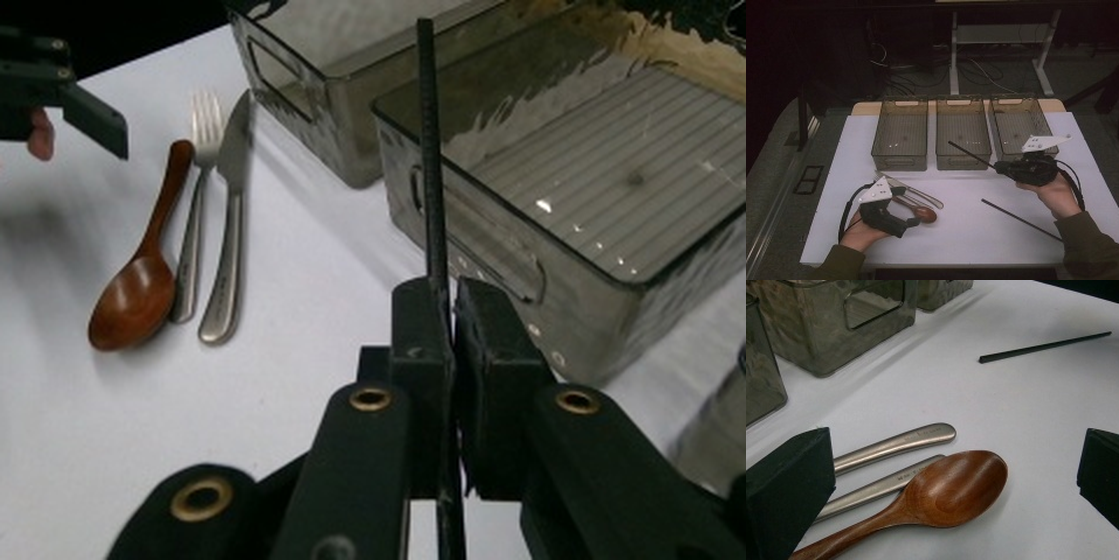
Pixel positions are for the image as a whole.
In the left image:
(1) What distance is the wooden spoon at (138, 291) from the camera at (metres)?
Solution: 0.267
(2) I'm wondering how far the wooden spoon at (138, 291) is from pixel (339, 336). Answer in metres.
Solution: 0.108
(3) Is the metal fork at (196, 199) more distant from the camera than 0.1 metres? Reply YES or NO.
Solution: YES.
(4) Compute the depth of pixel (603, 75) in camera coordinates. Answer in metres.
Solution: 0.340
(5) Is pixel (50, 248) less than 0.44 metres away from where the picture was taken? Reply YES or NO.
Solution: YES.
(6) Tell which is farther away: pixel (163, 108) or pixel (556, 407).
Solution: pixel (163, 108)
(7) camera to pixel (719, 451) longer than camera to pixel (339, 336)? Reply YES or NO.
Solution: NO.
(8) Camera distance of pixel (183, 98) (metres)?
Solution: 0.422
